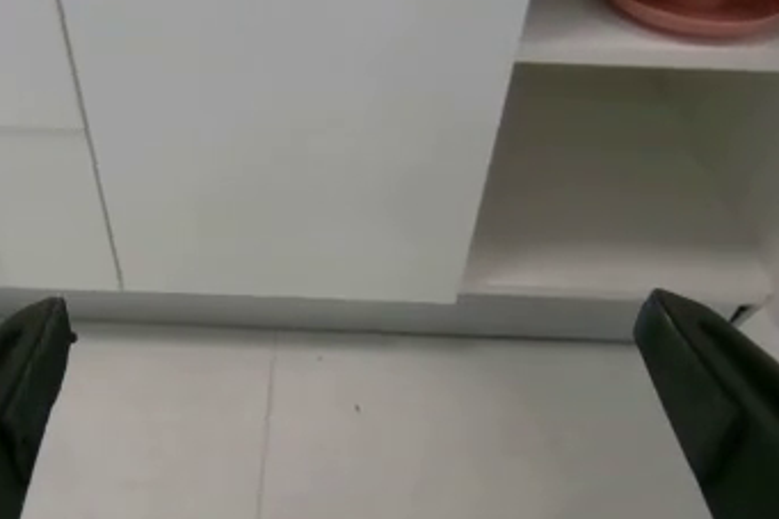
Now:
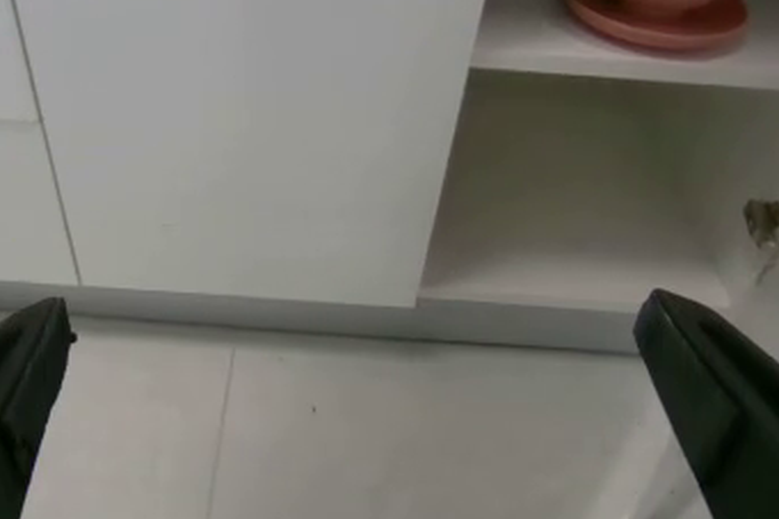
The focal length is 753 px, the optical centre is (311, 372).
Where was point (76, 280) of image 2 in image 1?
[118, 285]
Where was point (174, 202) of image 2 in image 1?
[218, 205]
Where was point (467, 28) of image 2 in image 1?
[512, 22]
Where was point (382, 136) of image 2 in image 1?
[426, 132]
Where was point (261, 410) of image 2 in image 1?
[305, 411]
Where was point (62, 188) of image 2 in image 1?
[106, 195]
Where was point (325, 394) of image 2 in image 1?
[367, 393]
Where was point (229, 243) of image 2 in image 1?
[272, 245]
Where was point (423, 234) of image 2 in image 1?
[467, 229]
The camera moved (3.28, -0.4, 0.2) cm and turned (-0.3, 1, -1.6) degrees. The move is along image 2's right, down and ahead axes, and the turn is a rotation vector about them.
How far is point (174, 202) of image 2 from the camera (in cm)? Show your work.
In image 1: (218, 205)
Lens distortion: small
With the camera's turn undone = (218, 205) rotated by (0.3, -1, 1.6) degrees = (209, 198)
Shift in x = 209 - 174 = 35 px
Pixels from centre = 209 - 311 = -102 px
Depth = (focal length * move right - pixels from centre * move ahead) / shift = (753 * 3.28 - (-102) * 0.2) / 35 = (2469.84 - (-20.4)) / 35 = 2490.24 / 35 = 71.1 cm
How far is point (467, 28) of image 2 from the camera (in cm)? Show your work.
In image 1: (512, 22)
Lens distortion: small
With the camera's turn undone = (512, 22) rotated by (0.3, -1, 1.6) degrees = (508, 24)
Shift in x = 508 - 467 = 41 px
Pixels from centre = 508 - 311 = 197 px
Depth = (focal length * move right - pixels from centre * move ahead) / shift = (753 * 3.28 - 197 * 0.2) / 41 = (2469.84 - 39.4) / 41 = 2430.44 / 41 = 59.3 cm
